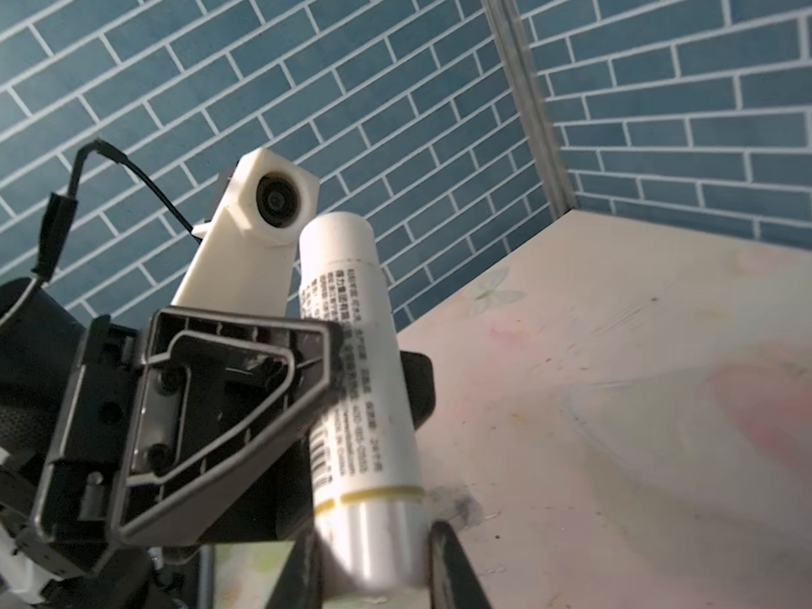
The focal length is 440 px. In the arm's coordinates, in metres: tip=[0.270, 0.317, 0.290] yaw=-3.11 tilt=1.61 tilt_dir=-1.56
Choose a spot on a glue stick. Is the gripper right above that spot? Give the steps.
Glue stick: pixel (360, 359)
Where the gripper would land: (365, 547)
Gap right in the picture ≈ 0.013 m
Gap up in the picture ≈ 0.024 m
Picture right, in the arm's axes = (cos(yaw), sin(yaw)) = (cos(-3.11), sin(-3.11)) = (-1.000, -0.032)
Picture up, in the arm's axes = (-sin(yaw), cos(yaw)) = (0.032, -1.000)
Move = gap right * picture right + gap up * picture up = 0.013 * (-1.000, -0.032) + 0.024 * (0.032, -1.000) = (-0.012, -0.024) m
New position = tip + move = (0.270, 0.317) + (-0.012, -0.024) = (0.258, 0.293) m
Distance to move = sqrt((-0.012)^2 + (-0.024)^2) = 0.027 m
Lined up (within 0.02 m)? 0.027 >= 0.02, so no
